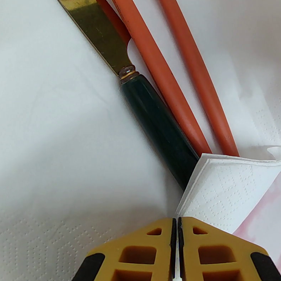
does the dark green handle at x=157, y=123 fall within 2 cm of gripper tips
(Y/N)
N
